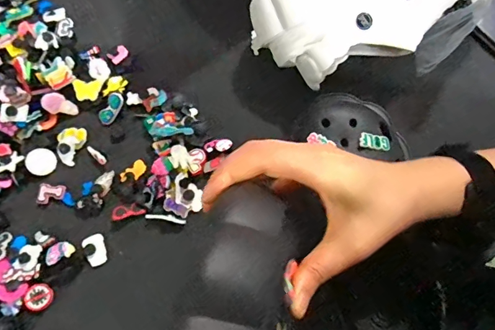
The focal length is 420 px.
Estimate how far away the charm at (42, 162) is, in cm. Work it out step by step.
Edges: (24, 162), (57, 162)
Physical size ≈ 3.6 cm
Size in pixels = 57 - 24 = 33 px
Distance = focal length * physical size / size in pixels = 420 * 3.6 / 33 = 45.8 cm
